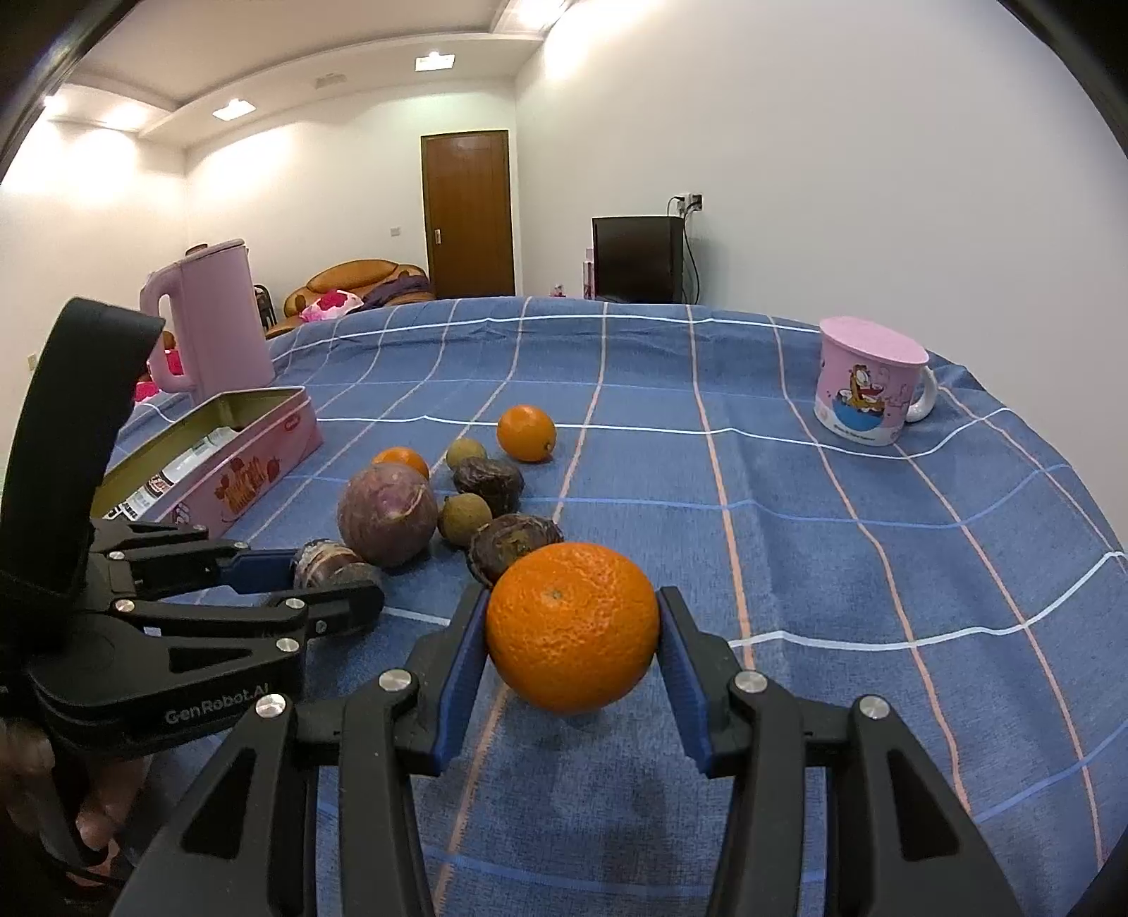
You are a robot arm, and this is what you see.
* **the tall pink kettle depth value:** 39.7 centimetres
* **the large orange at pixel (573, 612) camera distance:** 9.7 centimetres
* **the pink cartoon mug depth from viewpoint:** 26.3 centimetres
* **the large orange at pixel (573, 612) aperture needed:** 4.3 centimetres
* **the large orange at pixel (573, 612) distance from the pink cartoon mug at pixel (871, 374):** 30.5 centimetres
